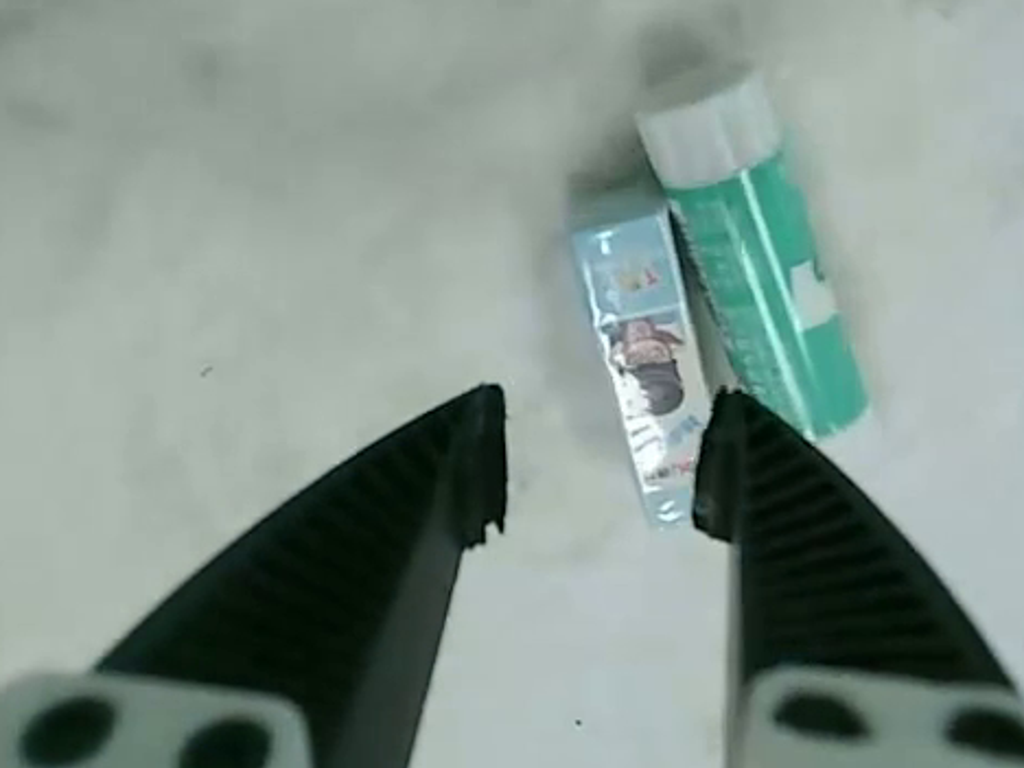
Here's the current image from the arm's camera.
[request] Tell me how wide the small pale-blue rectangular packet seen at (642, 364) is. Report lengths in cm.
[reply] 1.6 cm
[request] Need depth of the small pale-blue rectangular packet seen at (642, 364) from the camera. Report lengths in cm.
[reply] 16.2 cm
[request] Determine the length of the small pale-blue rectangular packet seen at (642, 364). Report lengths in cm.
[reply] 5.9 cm
[request] Give me the depth of the white cap seen at (712, 130). Report lengths in cm.
[reply] 14.8 cm
